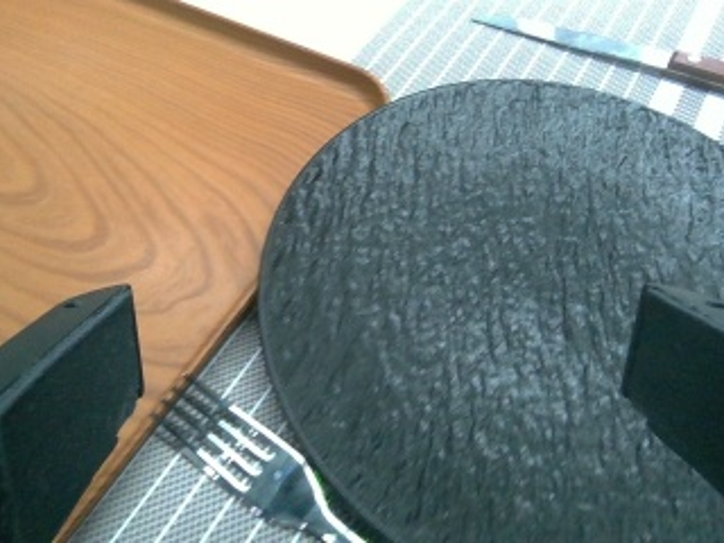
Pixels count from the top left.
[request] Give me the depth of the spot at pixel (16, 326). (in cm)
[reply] Around 19.5 cm.
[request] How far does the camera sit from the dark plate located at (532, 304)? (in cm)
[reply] 19.3 cm from the camera.
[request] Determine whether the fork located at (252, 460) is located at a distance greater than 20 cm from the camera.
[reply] no
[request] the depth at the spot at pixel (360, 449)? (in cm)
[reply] 15.8 cm or so.
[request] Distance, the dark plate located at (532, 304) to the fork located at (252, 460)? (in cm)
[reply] Best guess: 12.0 cm.
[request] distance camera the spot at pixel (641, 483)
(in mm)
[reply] Maybe 159 mm.
